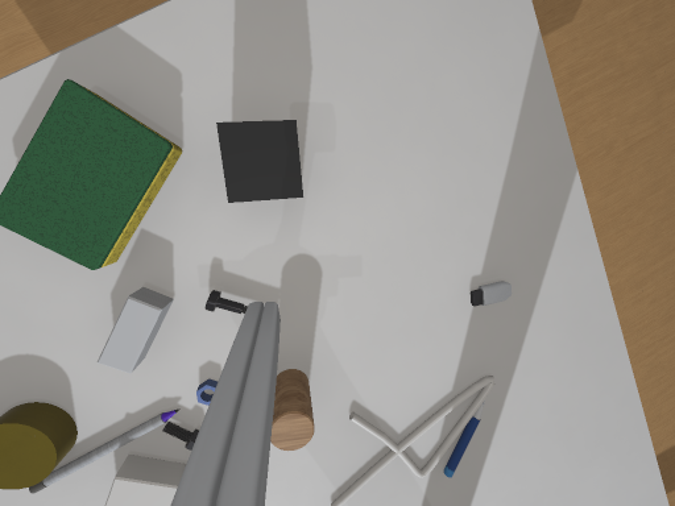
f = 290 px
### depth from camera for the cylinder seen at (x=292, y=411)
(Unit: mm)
About 191 millimetres.

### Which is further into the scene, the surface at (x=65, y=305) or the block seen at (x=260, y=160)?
I'd go with the surface at (x=65, y=305).

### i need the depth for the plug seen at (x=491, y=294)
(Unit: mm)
I'd say 251 millimetres.

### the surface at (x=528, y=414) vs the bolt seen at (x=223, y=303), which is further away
The surface at (x=528, y=414) is further away.

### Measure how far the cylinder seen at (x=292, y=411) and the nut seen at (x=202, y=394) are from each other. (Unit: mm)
Estimated: 84 millimetres.

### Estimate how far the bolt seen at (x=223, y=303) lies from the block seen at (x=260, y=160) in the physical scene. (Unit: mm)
The distance is about 108 millimetres.

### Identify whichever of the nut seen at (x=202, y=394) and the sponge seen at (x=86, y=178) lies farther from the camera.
The nut is further.

